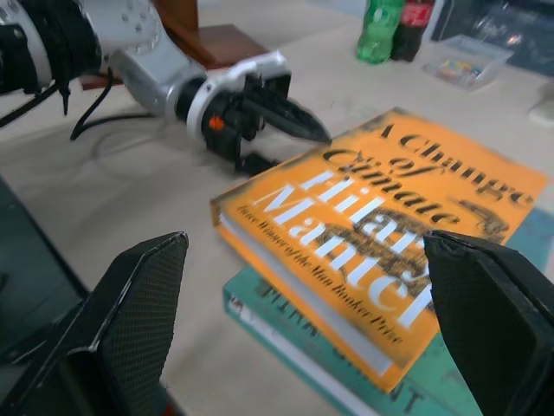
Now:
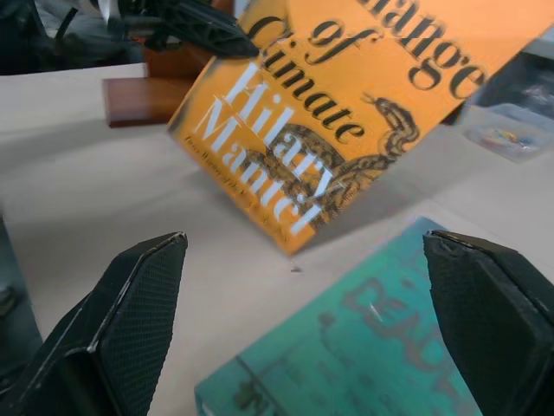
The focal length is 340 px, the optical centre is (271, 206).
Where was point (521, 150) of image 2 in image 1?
[474, 79]
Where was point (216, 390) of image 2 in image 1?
[241, 287]
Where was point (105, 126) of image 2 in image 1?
[80, 88]
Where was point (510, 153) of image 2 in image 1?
[464, 83]
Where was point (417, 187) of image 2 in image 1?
hidden
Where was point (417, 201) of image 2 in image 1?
hidden
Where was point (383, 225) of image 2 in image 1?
hidden
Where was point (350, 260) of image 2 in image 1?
hidden
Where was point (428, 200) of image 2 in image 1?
hidden
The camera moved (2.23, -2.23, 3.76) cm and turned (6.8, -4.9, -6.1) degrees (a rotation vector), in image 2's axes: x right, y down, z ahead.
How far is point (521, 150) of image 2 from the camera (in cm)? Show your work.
Match in image 1: (474, 79)
Lens distortion: small
With the camera's turn undone = (474, 79) rotated by (-6.8, 4.9, 6.1) degrees = (519, 141)
Disparity in y = 141 - 150 = -9 px, too small to triangulate
Estimated depth: about 49.9 cm
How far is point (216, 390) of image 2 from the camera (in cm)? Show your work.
Match in image 1: (241, 287)
Lens distortion: small
With the camera's turn undone = (241, 287) rotated by (-6.8, 4.9, 6.1) degrees = (259, 328)
Disparity in y = 328 - 390 = -62 px
Pixels from centre = 328 - 206 = 122 px
Depth = (focal length * move down - pixels from centre * move ahead) / disparity = (340 * (-2.23) - 122 * 3.76) / (-62) = (-758.2 - 458.72) / (-62) = -1216.92 / (-62) = 19.6 cm
